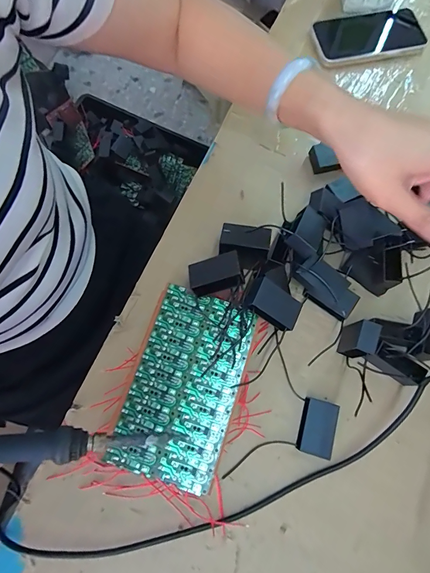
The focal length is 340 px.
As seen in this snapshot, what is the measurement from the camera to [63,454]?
21.5 centimetres

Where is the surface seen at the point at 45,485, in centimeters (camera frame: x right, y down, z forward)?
(-15.3, 18.0, 30.4)

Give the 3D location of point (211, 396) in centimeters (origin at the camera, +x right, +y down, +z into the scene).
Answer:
(-0.3, 9.7, 29.5)

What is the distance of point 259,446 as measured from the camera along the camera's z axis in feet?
1.041

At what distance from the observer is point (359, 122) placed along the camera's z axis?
0.245m

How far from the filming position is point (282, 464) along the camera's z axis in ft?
1.029

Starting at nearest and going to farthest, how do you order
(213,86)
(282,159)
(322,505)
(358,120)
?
(358,120) → (322,505) → (213,86) → (282,159)

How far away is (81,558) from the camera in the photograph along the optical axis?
0.941ft

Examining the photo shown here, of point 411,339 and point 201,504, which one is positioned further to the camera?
point 411,339

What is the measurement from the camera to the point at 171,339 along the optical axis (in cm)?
30.8

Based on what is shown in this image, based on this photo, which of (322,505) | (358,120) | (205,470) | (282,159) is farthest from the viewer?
(282,159)

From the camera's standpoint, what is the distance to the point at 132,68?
4.422ft

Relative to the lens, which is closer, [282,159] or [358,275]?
[358,275]

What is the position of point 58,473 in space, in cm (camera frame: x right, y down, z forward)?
(-14.2, 16.9, 30.5)

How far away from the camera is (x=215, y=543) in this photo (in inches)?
11.58

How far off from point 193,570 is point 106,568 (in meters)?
0.074

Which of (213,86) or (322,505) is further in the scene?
(213,86)

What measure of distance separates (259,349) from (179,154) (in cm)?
72.2

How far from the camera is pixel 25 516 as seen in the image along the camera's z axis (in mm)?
296

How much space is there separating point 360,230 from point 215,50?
22.3 cm

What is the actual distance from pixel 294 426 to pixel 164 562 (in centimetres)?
16.2

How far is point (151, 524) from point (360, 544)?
0.616 feet

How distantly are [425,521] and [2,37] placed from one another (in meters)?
0.505
